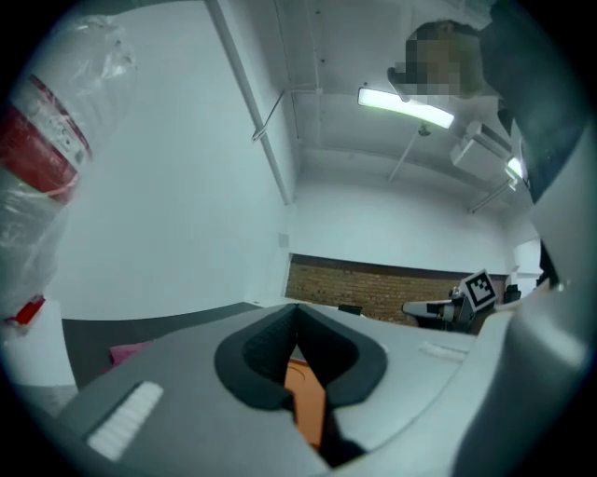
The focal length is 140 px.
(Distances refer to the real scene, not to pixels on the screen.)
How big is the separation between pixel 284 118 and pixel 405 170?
6.988ft

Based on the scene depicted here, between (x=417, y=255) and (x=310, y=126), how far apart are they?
8.058 ft

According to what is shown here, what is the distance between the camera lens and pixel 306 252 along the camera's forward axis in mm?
1953

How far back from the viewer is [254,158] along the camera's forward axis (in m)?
0.988

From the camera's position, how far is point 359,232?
75.68 inches

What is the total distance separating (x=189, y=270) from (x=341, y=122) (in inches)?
92.54

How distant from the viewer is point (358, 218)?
198.3 centimetres

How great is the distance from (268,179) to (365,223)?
58.78 inches

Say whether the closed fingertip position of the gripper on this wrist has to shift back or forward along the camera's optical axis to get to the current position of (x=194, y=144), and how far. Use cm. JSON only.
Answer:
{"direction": "forward", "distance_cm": 36.1}

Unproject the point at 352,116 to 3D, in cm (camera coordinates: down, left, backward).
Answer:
(-163.4, -77.8, -147.1)

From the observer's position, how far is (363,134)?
167.4cm

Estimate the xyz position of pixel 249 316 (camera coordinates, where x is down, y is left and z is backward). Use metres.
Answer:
(0.050, 0.029, -0.082)

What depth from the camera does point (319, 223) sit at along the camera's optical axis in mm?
2047

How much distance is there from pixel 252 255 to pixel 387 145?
245.5cm

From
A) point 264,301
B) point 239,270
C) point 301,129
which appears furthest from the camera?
point 301,129

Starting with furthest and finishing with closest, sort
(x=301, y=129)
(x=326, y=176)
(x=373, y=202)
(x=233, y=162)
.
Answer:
(x=326, y=176)
(x=373, y=202)
(x=301, y=129)
(x=233, y=162)

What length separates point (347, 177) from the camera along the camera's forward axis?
223.0 centimetres

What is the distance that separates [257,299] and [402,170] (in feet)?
9.547

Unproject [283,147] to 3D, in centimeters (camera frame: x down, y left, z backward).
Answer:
(-99.5, 12.2, -139.1)

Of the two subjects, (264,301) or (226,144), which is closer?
(226,144)

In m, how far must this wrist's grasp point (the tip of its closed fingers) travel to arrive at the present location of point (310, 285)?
1.956

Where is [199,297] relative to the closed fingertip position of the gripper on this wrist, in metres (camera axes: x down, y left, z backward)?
(0.268, 0.517, -0.531)

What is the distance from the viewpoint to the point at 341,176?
2.253 metres

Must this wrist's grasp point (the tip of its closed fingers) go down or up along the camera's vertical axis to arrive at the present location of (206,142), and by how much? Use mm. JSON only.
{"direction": "up", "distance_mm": 512}

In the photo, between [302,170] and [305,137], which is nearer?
[305,137]

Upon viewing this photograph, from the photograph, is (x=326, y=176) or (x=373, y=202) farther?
(x=326, y=176)

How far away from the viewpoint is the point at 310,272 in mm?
2007
